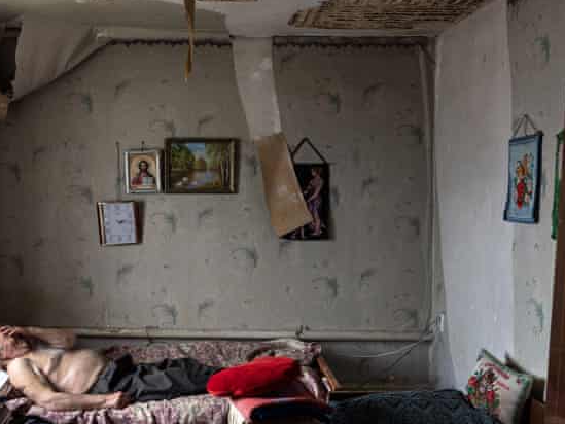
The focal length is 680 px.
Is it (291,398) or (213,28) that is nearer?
(291,398)

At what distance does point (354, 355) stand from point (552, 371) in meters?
3.95

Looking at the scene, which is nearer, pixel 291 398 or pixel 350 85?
pixel 291 398

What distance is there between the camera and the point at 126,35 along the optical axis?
14.9ft

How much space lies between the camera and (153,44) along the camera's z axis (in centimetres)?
462

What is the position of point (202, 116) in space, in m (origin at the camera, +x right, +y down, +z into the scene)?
(-0.56, -0.66, 4.67)

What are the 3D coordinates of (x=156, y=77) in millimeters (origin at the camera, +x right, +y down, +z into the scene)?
(-866, -926, 4632)

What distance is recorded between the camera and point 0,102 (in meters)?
4.25

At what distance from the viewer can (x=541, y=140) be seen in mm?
3346

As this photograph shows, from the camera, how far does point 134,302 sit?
4655 millimetres

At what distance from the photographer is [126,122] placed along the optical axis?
15.1 ft

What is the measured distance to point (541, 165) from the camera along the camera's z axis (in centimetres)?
335

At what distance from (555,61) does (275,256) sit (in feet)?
7.27

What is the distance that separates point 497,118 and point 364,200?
122cm

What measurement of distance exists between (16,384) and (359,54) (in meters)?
3.09

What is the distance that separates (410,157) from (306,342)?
147cm

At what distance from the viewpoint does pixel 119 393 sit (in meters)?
3.79

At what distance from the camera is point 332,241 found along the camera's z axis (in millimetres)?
4775

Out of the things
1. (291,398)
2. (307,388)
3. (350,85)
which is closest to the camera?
(291,398)

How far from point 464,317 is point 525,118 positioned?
1.37m

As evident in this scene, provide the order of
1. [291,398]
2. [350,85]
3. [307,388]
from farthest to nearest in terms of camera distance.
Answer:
[350,85] > [307,388] > [291,398]

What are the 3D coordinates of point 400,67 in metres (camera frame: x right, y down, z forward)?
(0.81, -1.00, 4.81)
